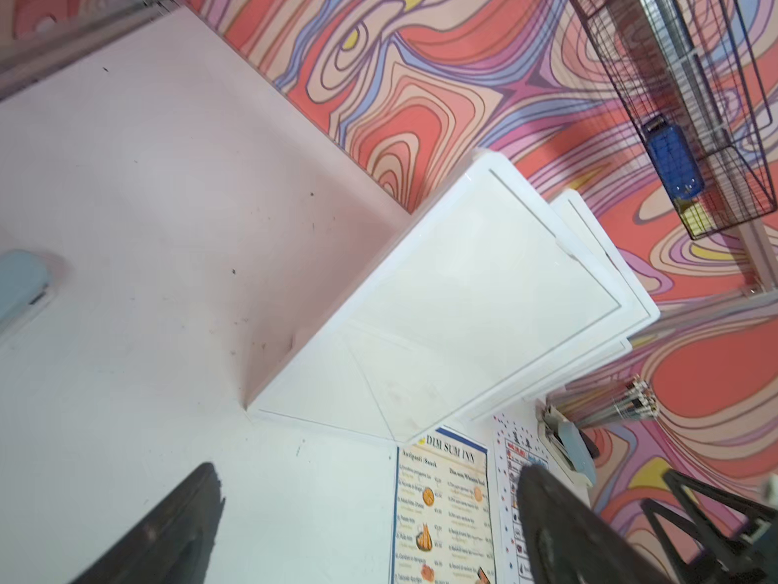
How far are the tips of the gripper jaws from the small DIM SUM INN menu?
approx. 17.0 inches
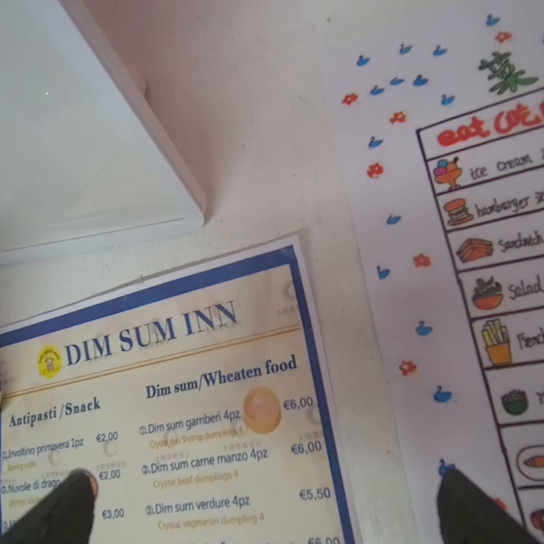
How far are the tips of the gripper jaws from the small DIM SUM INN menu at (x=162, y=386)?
approx. 4.3 inches
